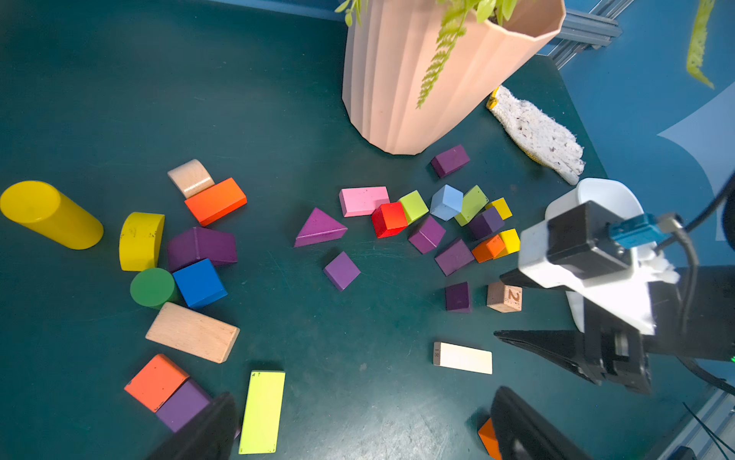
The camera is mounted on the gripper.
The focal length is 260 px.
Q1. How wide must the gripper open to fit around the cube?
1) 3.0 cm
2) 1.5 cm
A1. 1) 3.0 cm

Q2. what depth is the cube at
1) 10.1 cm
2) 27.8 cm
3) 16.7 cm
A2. 2) 27.8 cm

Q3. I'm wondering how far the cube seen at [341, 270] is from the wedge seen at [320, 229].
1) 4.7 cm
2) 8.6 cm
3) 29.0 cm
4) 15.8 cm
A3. 1) 4.7 cm

